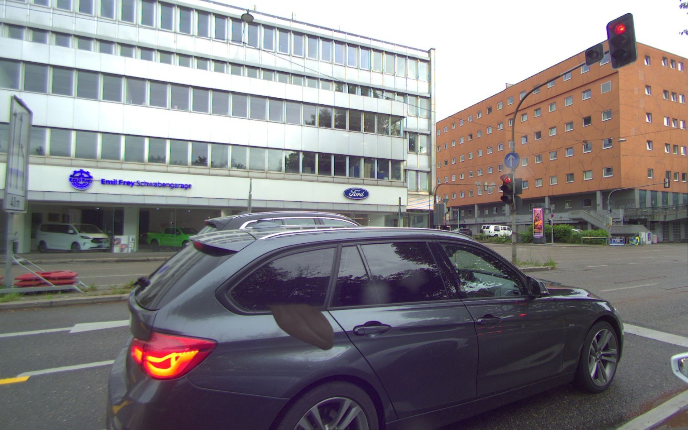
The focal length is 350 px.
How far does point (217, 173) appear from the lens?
2353 centimetres

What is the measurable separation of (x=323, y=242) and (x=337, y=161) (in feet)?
99.7

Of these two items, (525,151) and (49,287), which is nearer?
(49,287)

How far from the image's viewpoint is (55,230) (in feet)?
77.4

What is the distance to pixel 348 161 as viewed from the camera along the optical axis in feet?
98.0

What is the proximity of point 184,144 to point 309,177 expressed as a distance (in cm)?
888

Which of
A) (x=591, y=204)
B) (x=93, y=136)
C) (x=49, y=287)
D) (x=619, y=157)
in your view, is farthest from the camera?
(x=591, y=204)

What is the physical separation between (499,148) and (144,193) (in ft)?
210

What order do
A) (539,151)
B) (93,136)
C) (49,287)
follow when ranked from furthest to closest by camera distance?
1. (539,151)
2. (93,136)
3. (49,287)

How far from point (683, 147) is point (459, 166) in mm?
36581

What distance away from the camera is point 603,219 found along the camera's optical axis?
40.5 m

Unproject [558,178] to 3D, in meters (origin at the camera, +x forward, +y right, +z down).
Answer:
(57.11, 34.26, -6.09)

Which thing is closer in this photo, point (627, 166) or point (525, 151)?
point (627, 166)

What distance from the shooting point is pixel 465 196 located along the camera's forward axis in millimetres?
77389

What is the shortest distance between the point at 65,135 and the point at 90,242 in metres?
6.68

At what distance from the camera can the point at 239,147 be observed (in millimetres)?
26081

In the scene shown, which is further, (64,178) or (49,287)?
(64,178)

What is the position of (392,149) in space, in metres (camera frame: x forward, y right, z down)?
(28.57, 3.70, -5.27)

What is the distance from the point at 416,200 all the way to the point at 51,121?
2715cm

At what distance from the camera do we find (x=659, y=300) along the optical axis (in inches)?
278

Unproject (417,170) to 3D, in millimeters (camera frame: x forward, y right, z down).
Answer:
(33971, 6826, -4411)

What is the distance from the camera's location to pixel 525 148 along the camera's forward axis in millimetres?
63175

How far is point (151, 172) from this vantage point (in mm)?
22071
